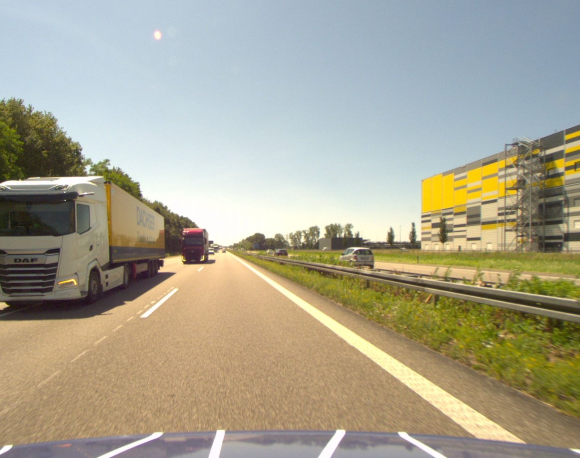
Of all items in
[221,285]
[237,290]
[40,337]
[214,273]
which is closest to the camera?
[40,337]

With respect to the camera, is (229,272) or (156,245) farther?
(229,272)

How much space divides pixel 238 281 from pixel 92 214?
8.86m

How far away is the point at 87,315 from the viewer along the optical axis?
8437mm

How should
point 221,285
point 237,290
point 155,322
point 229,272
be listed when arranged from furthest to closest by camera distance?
point 229,272 → point 221,285 → point 237,290 → point 155,322

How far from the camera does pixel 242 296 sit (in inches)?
467

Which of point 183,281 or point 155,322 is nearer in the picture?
point 155,322

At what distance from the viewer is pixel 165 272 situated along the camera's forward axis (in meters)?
24.0

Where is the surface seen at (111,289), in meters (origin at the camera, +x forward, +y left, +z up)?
(11.32, 6.12, -2.05)

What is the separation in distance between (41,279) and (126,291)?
5.39m

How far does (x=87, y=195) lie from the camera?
9.48 m

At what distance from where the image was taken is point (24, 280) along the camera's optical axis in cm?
801

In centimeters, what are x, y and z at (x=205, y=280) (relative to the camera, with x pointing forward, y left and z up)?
(1828, 441, -269)

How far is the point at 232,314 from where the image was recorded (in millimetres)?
8712

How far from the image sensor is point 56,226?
10.4m

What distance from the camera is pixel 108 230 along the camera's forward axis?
11277mm

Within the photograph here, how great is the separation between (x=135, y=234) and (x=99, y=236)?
15.6ft

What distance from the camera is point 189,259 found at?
122 feet

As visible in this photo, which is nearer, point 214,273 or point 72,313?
point 72,313

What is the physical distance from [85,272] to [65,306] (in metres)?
1.73

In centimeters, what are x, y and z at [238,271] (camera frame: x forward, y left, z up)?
(2495, 358, -298)

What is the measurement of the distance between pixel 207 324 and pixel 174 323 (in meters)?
0.82

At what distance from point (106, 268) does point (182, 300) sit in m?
2.90
